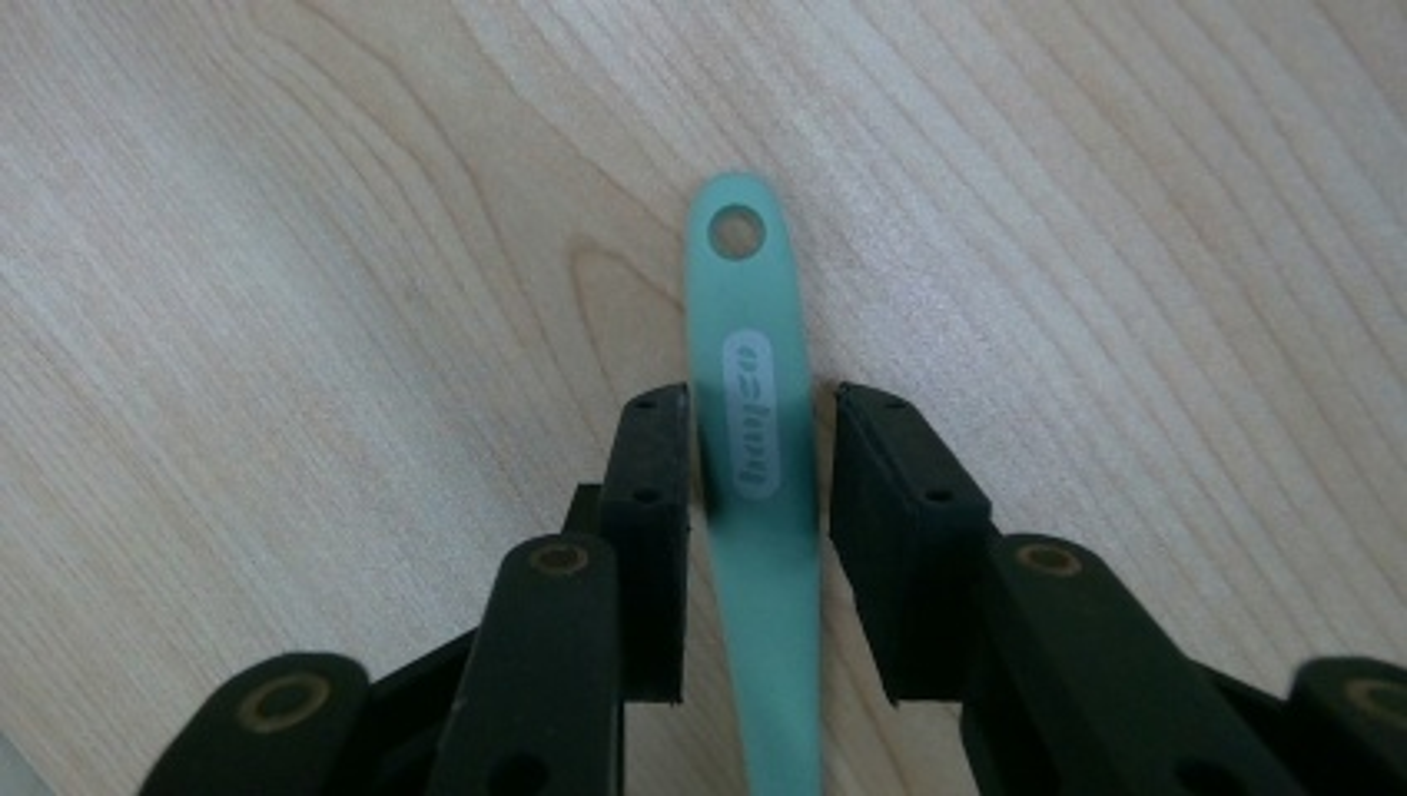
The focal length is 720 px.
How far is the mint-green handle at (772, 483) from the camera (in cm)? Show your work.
Physical size: about 1.4 cm
Edge pixels: (705, 490), (814, 480)
Size in pixels = sqrt((814 - 705)^2 + (490 - 480)^2) = 109 px
Distance from the camera = focal length * physical size / size in pixels = 720 * 1.4 / 109 = 9.2 cm
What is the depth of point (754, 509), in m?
0.091
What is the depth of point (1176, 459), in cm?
11.0
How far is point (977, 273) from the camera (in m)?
0.108
